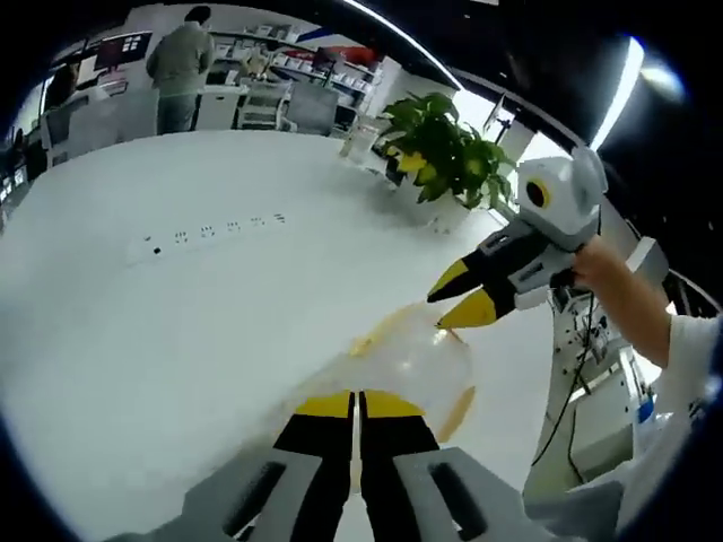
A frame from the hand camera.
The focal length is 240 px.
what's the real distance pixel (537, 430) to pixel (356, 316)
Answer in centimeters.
~38.2 centimetres
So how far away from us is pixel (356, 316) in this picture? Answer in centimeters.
~30.6 centimetres
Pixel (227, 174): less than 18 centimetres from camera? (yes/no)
No
